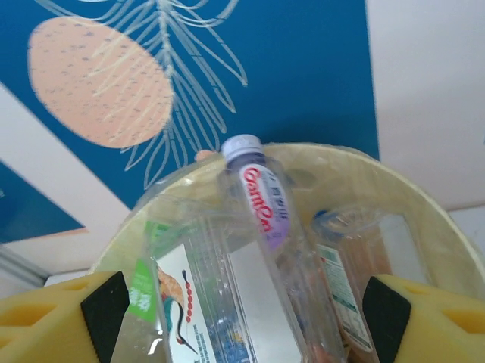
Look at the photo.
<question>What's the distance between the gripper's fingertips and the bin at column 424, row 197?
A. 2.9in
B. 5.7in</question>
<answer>B</answer>
